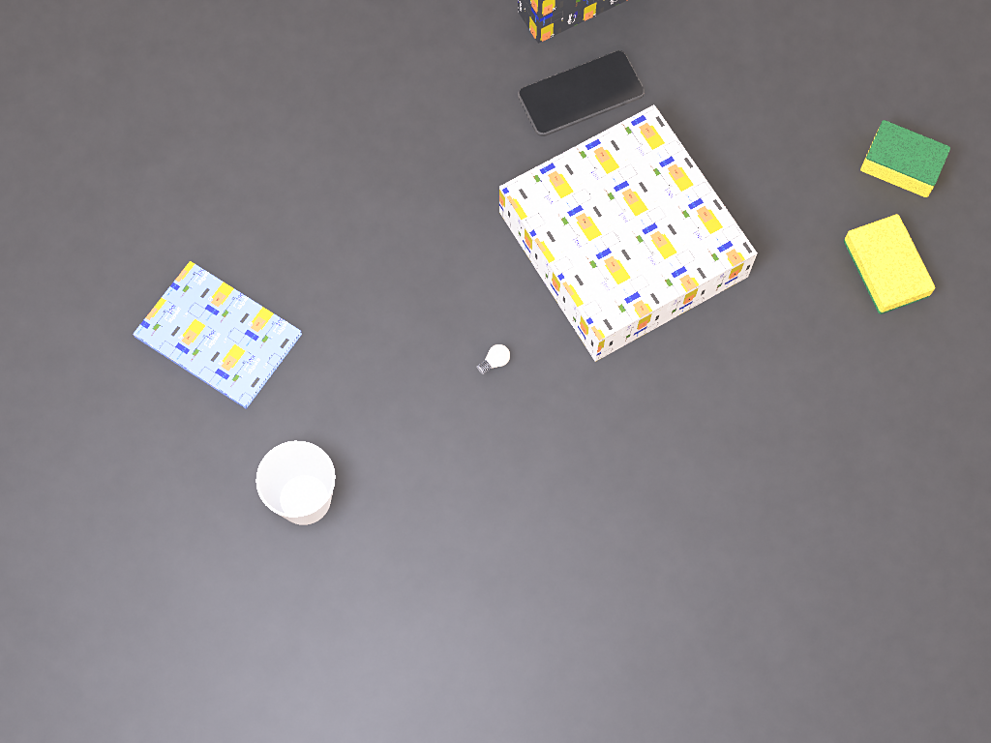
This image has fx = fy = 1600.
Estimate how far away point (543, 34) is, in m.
2.119
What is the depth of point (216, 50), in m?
2.130
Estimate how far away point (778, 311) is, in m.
2.008
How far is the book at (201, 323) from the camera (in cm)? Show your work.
Real size ≈ 17.3 cm
Edges: (162, 298), (274, 370)
Size in the image = √((274 - 162)² + (370 - 298)²) = 133 px
Distance from the camera = focal length × real size / size in the image = 1600 × 17.3 / 133 = 208.1 cm
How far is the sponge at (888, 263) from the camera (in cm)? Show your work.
Real size ≈ 11.4 cm
Edges: (869, 224), (908, 304)
Size in the image = √((908 - 869)² + (304 - 224)²) = 89 px
Distance from the camera = focal length × real size / size in the image = 1600 × 11.4 / 89 = 204.9 cm
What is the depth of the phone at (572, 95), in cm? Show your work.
Real size ≈ 15.6 cm
Edges: (527, 114), (635, 71)
Size in the image = √((635 - 527)² + (114 - 71)²) = 116 px
Distance from the camera = focal length × real size / size in the image = 1600 × 15.6 / 116 = 215.2 cm
